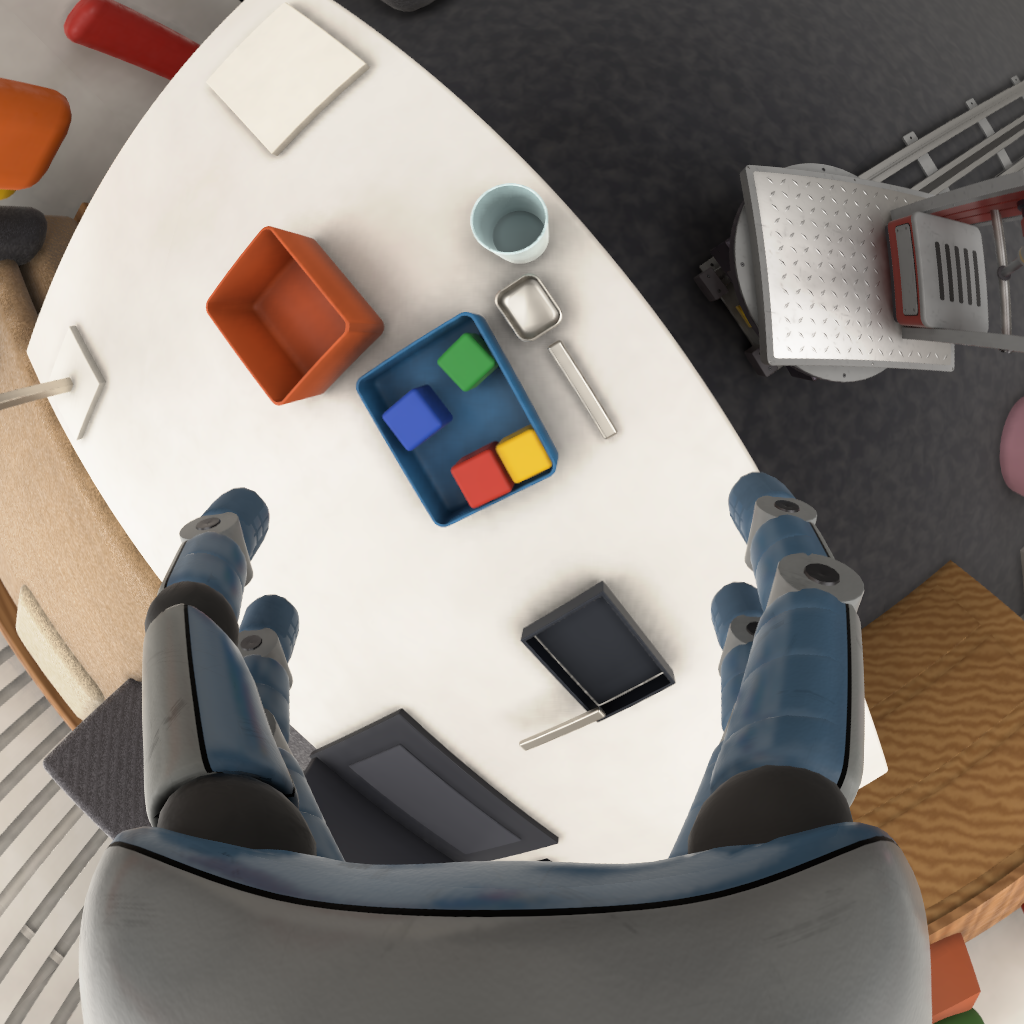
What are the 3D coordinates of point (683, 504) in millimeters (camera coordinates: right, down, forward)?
(157, -7, 421)

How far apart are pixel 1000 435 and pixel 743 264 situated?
114.5 cm

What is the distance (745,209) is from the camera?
722 mm

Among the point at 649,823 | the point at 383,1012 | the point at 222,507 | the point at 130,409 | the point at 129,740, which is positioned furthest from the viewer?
the point at 129,740

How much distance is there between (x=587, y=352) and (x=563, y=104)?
3.270 ft

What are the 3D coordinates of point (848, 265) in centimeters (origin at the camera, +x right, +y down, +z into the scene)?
(65.6, -48.1, 68.6)

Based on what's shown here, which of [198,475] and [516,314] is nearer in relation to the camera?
[516,314]

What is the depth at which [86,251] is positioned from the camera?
40.4 cm

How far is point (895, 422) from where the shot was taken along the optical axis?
101.4 cm

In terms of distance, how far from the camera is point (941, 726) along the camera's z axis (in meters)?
0.77

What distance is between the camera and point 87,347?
45.2 cm

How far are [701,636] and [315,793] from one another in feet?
1.85

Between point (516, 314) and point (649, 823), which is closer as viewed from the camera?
point (516, 314)

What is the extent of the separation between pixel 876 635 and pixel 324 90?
5.776 ft

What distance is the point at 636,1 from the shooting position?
0.71m

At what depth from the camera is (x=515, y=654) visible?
504 millimetres

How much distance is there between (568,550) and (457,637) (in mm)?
160

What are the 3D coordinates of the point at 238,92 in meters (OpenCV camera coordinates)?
(-0.294, -0.450, 0.312)

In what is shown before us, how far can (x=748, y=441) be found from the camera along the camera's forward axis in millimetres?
1109

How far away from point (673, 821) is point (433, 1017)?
75.1 cm

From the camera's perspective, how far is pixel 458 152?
0.34 metres

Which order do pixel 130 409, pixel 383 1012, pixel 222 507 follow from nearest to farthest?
pixel 383 1012, pixel 222 507, pixel 130 409

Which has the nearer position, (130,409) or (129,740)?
(130,409)
